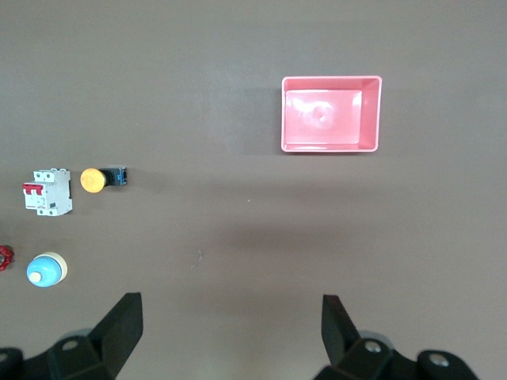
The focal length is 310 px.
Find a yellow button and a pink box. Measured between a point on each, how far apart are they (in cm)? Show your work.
Yellow button: at (92, 177), depth ≈ 47.8 cm
Pink box: at (329, 112), depth ≈ 51.7 cm
Gap across the image ≈ 39.8 cm
Depth gap = 51.7 − 47.8 = 3.9 cm
Distance = √(gap across the image² + depth gap²) = √(39.8² + 3.9²) = 40.0 cm
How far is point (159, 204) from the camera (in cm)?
56.1
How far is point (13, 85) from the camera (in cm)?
53.5
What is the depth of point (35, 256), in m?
0.59
